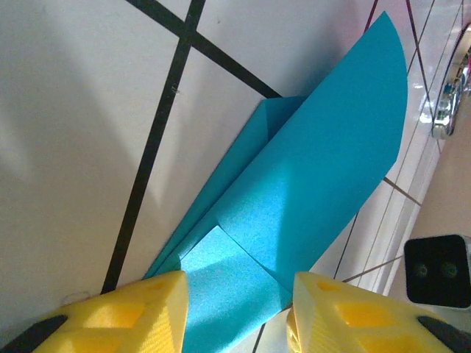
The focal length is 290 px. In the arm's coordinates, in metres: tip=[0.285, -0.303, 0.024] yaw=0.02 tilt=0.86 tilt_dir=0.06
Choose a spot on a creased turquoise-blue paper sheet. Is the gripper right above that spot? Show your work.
Creased turquoise-blue paper sheet: at (291, 180)
Going straight down, the gripper lands at: (216, 270)
Gap right in the picture ≈ 0.033 m
Gap up in the picture ≈ 0.024 m
Picture right, in the arm's axes = (cos(yaw), sin(yaw)) = (cos(0.02), sin(0.02)) = (1.000, 0.020)
Picture up, in the arm's axes = (-sin(yaw), cos(yaw)) = (-0.020, 1.000)
Move = gap right × picture right + gap up × picture up = 0.033 × (1.000, 0.020) + 0.024 × (-0.020, 1.000) = (0.033, 0.025) m
Target = tip + move = (0.285, -0.303) + (0.033, 0.025) = (0.318, -0.278) m
Length of the move = √(0.033² + 0.025²) = 0.041 m
Lined up (within 0.02 m)? 0.041 ≥ 0.02, so no
